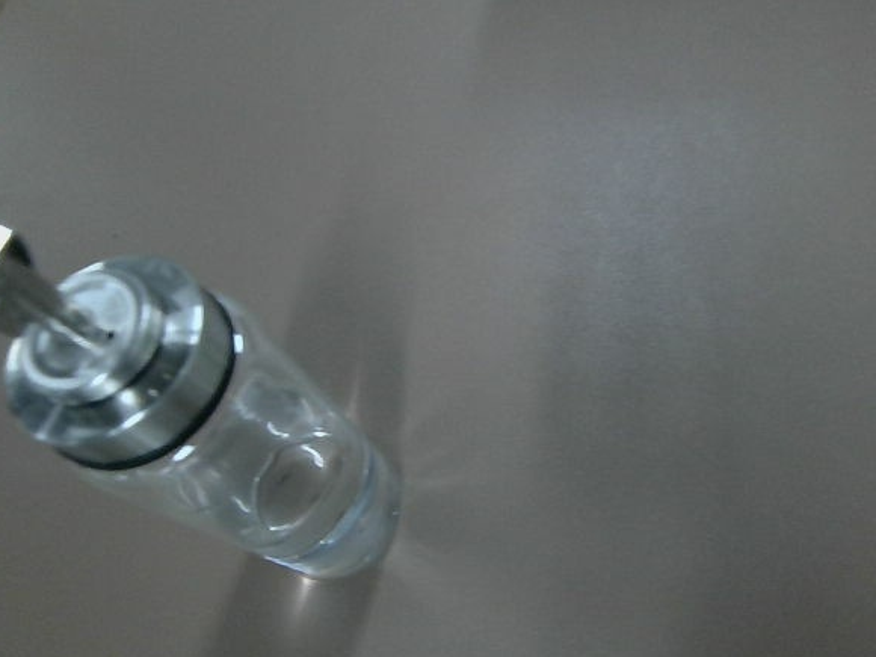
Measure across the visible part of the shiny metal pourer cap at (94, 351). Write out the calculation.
Actual span ≈ 5.3 cm
Endpoints: (71, 459), (115, 258)
Apparent span = √((115 − 71)² + (459 − 258)²) = 206 px
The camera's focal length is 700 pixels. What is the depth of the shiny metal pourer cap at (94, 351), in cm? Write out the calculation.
Distance from the camera = focal length × actual span / apparent span = 700 × 5.3 / 206 = 18.0 cm
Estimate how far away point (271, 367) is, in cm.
21.1
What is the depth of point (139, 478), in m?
0.18
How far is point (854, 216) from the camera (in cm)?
32.7
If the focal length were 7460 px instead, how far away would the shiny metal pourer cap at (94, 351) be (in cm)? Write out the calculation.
Distance from the camera = focal length × actual span / apparent span = 7460 × 5.3 / 206 = 191.9 cm
